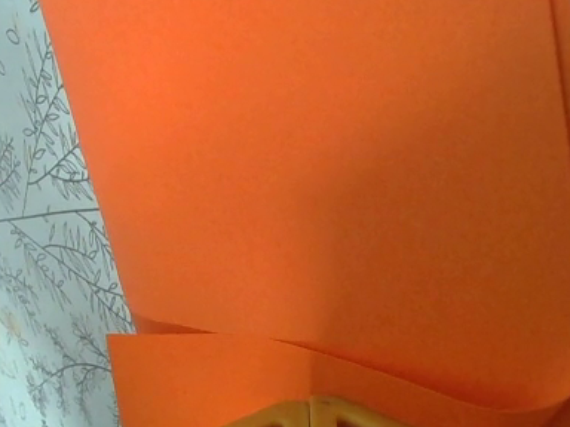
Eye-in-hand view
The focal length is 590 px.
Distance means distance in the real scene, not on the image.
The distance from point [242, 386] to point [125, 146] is 2.0 inches.
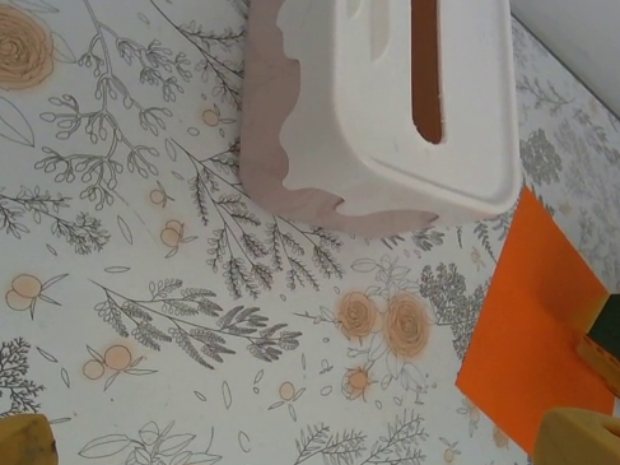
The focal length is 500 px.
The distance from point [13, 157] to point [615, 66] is 23.9 inches.
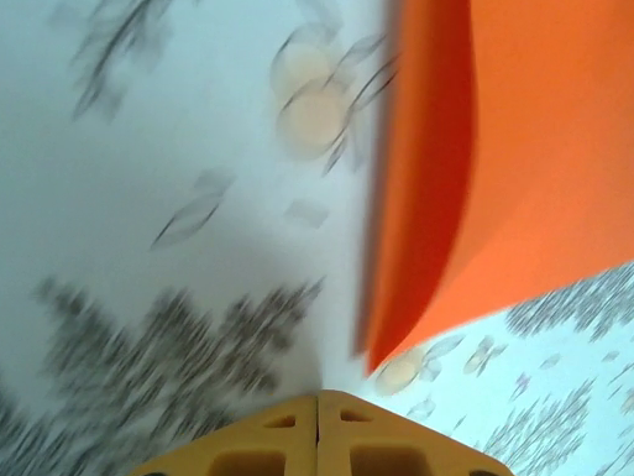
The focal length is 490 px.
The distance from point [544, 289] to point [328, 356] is 2.4 inches.
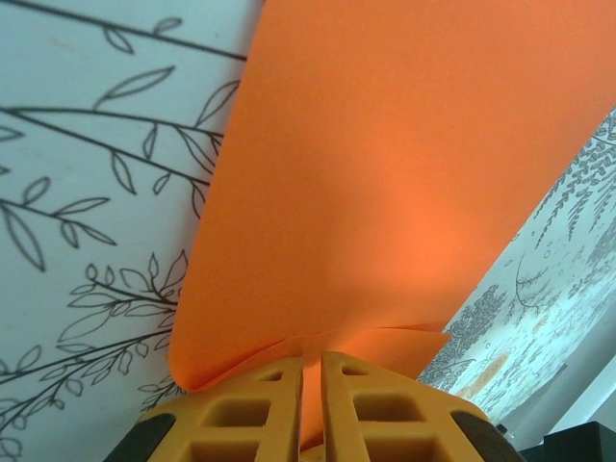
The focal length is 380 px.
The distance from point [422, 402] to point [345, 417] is 0.6 inches.
